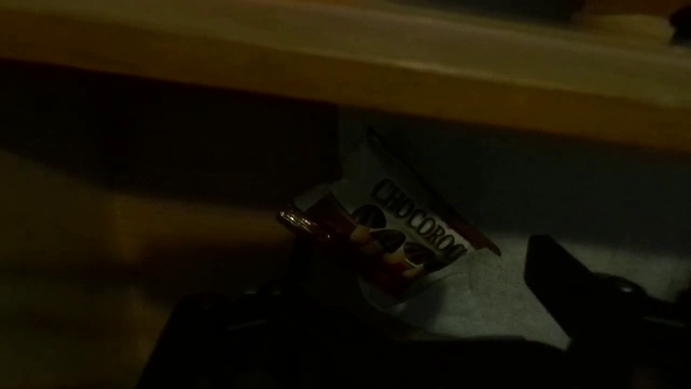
Query: Find the distance between pixel (654, 130) and the camera. Measure in meters.
Result: It's roughly 0.085 m from the lens.
Query: Find the brown packet and give the pixel.
Result: (397, 238)
Query: What's the camera's distance to pixel (427, 18), in meters?
Result: About 0.098 m.
